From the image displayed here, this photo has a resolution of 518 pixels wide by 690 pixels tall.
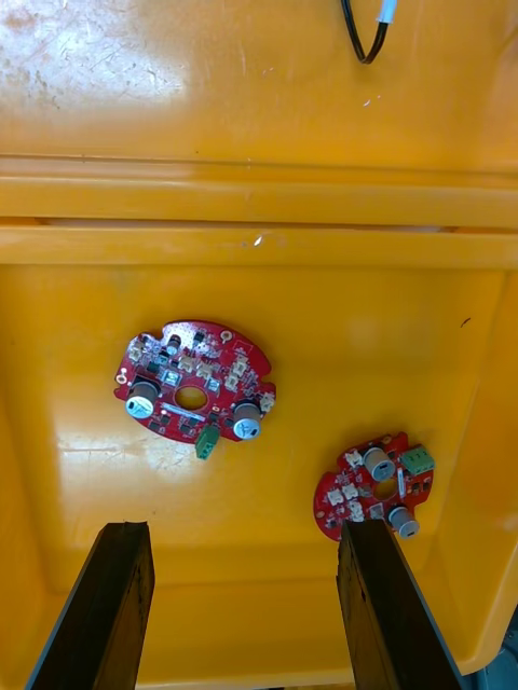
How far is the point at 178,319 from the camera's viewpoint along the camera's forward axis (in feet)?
0.794

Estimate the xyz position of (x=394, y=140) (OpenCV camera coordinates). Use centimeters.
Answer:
(7.4, -9.9, 21.5)

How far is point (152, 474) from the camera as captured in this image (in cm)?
28.6

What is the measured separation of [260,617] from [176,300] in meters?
0.249

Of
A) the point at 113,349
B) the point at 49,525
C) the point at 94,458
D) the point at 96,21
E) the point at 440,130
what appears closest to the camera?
the point at 96,21

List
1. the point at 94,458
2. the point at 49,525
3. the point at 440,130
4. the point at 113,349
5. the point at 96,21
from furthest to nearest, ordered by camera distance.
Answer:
the point at 49,525, the point at 94,458, the point at 113,349, the point at 440,130, the point at 96,21

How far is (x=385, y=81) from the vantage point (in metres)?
0.204

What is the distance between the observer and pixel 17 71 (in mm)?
192

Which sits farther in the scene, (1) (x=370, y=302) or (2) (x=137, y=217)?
(1) (x=370, y=302)

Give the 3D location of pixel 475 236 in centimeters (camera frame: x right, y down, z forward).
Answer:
(9.2, -4.0, 17.1)

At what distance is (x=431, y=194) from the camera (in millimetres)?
164

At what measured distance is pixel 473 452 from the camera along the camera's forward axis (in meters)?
0.284

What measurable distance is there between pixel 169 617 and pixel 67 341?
223 mm

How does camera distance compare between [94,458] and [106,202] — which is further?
[94,458]

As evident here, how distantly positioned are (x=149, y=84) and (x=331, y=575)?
36.0cm

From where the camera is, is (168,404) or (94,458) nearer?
(168,404)

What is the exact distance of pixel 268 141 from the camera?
0.211m

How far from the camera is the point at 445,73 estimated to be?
205 millimetres

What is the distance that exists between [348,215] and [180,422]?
0.164 metres

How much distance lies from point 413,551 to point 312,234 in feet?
0.959

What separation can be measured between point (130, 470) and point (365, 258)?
20.9cm

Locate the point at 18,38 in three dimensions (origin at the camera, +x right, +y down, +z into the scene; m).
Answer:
(-0.103, -0.133, 0.187)

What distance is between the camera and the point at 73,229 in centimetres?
16.0
